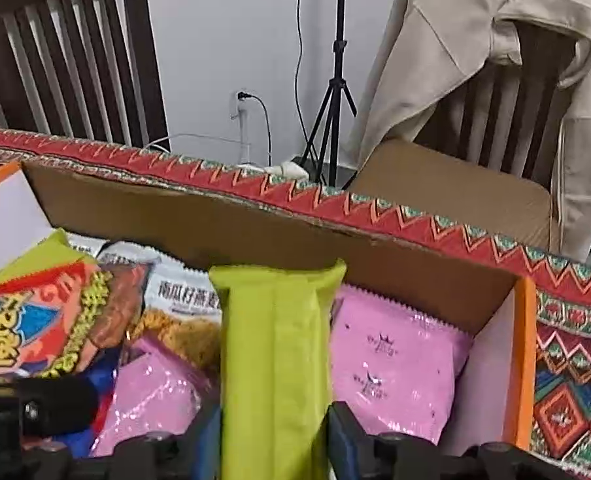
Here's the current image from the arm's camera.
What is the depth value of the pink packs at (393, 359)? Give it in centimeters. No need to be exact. around 20 centimeters
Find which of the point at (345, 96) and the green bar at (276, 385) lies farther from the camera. the point at (345, 96)
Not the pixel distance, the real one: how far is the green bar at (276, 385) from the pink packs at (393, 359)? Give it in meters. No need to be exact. around 0.08 meters
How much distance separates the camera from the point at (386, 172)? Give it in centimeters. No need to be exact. around 90 centimeters
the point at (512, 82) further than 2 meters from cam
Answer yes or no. no
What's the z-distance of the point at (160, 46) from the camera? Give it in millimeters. around 1038 millimeters
